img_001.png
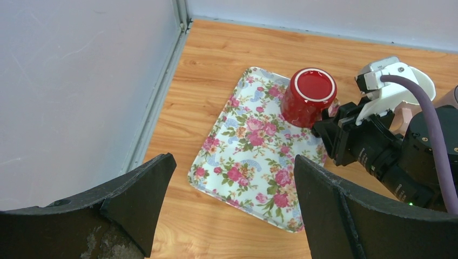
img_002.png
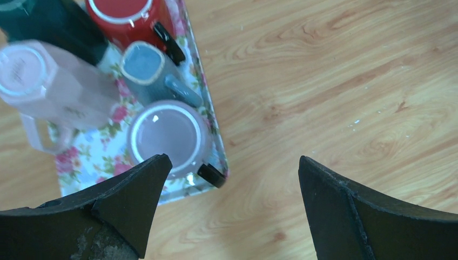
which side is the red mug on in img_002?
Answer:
left
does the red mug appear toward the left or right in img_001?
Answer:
right
